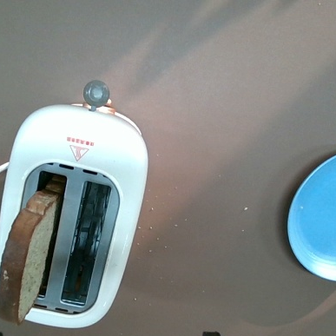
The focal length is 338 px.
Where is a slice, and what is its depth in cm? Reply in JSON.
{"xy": [27, 252], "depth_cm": 25.3}
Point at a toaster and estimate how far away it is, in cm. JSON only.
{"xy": [75, 174], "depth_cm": 30.6}
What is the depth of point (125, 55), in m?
0.42
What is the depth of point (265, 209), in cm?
48.7
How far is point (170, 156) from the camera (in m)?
0.46
